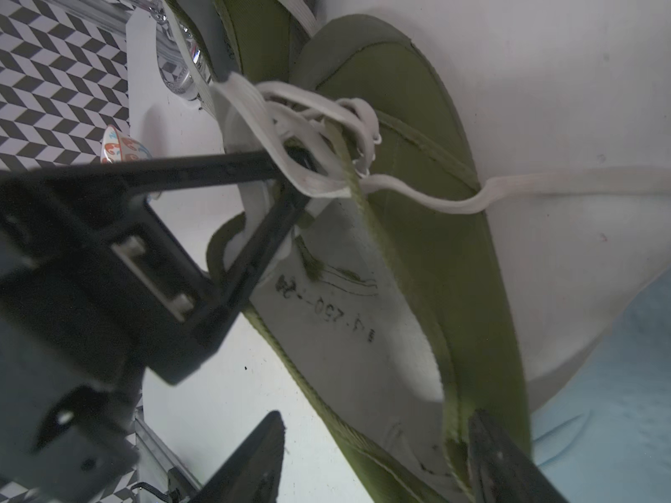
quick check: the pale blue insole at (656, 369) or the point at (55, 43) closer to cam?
pale blue insole at (656, 369)
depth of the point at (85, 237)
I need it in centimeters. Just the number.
8.2
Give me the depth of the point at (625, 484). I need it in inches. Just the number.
4.2
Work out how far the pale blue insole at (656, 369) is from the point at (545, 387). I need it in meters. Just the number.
0.040
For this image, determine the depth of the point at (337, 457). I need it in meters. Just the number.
0.227
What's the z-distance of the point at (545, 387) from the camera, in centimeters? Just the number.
12.8
